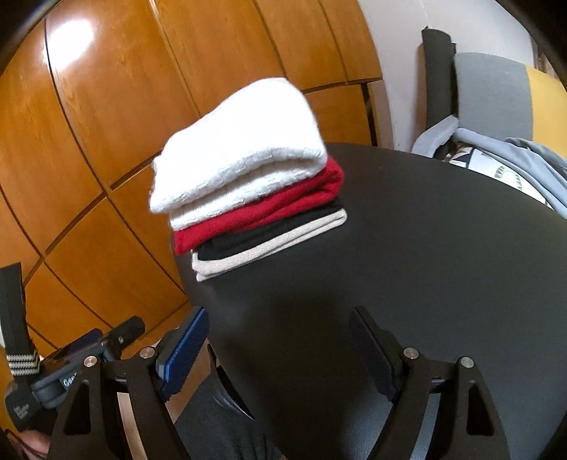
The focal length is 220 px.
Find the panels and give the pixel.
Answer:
(71, 32)

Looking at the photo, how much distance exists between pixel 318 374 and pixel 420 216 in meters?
0.238

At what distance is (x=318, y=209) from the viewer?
0.941 ft

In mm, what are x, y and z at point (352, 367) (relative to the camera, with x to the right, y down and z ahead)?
(69, 112, 172)

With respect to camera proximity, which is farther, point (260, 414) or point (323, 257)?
point (323, 257)

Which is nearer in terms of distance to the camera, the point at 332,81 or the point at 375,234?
the point at 375,234

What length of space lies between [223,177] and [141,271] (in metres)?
0.711

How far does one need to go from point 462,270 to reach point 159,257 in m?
0.870

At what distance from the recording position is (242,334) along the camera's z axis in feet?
0.793

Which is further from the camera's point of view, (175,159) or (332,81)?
(332,81)

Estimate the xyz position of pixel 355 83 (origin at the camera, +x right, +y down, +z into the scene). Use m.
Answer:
(0.395, -0.834, 0.831)

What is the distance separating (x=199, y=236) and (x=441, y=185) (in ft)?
1.269

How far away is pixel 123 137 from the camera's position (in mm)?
508

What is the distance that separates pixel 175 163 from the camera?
0.227m

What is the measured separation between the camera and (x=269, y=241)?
0.293 metres

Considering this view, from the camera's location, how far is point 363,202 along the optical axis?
12.37 inches

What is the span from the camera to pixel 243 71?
1.943 feet

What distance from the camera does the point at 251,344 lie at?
0.749 ft
